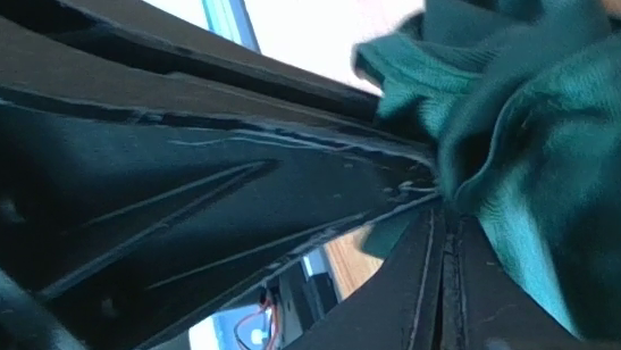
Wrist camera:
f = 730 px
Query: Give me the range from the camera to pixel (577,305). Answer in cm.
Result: 12.5 centimetres.
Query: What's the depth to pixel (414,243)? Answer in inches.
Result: 4.7 inches.
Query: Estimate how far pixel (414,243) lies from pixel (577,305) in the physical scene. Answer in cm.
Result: 3.3 centimetres.
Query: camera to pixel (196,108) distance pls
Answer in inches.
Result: 5.4 inches.
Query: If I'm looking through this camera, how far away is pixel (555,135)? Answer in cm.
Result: 12.4 centimetres.
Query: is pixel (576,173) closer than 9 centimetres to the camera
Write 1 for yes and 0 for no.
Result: 0
